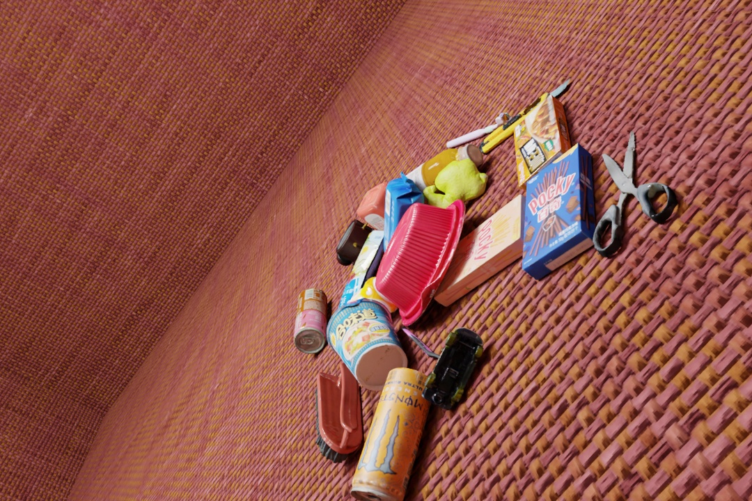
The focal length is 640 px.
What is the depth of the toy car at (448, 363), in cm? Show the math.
Opposite edges: (473, 331), (436, 405)
True size across the view: about 9.2 cm
Size in the image = sqrt((473 - 436)^2 + (405 - 331)^2) = 83 px
Distance from the camera = focal length * true size / size in the image = 640 * 9.2 / 83 = 70.9 cm
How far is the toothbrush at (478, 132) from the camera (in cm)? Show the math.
Opposite edges: (447, 148), (509, 115)
True size across the view: about 12.0 cm
Size in the image = sqrt((509 - 447)^2 + (148 - 115)^2) = 70 px
Distance from the camera = focal length * true size / size in the image = 640 * 12.0 / 70 = 109.7 cm
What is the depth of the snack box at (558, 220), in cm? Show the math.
Opposite edges: (577, 144), (537, 279)
True size across the view: about 16.0 cm
Size in the image = sqrt((577 - 537)^2 + (279 - 144)^2) = 141 px
Distance from the camera = focal length * true size / size in the image = 640 * 16.0 / 141 = 72.6 cm
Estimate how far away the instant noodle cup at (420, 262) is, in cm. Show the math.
Opposite edges: (462, 201), (402, 324)
True size across the view: about 19.1 cm
Size in the image = sqrt((462 - 402)^2 + (324 - 201)^2) = 137 px
Distance from the camera = focal length * true size / size in the image = 640 * 19.1 / 137 = 89.2 cm
